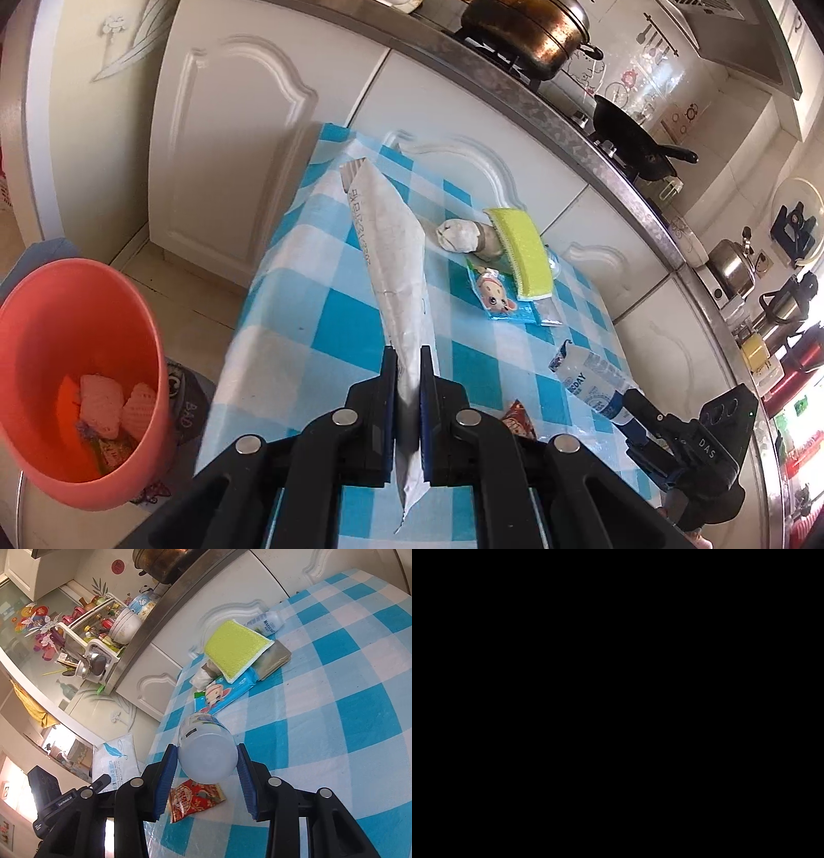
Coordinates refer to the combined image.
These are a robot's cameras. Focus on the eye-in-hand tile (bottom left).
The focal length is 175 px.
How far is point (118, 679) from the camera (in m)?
0.701
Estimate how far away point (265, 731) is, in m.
0.185
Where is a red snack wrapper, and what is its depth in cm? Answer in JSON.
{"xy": [196, 798], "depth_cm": 17.9}
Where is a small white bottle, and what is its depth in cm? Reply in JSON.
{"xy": [267, 624], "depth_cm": 26.8}
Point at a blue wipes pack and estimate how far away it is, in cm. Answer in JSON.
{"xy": [227, 692], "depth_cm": 26.8}
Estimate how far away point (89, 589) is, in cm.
81.6
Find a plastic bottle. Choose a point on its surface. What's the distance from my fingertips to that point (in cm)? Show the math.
Where the fingertips would meet: at (209, 753), depth ≈ 12.9 cm
Plastic bottle: at (207, 753), depth ≈ 10.2 cm
Ahead = object depth - fingertip depth = 10.2 - 12.9 = -2.7 cm
Right of the fingertips ≈ -0.2 cm
Down from the fingertips ≈ -0.8 cm
Straight-line distance = √(ahead² + right² + down²) = √((-2.7)² + (-0.2)² + (-0.8)²) = 2.8 cm
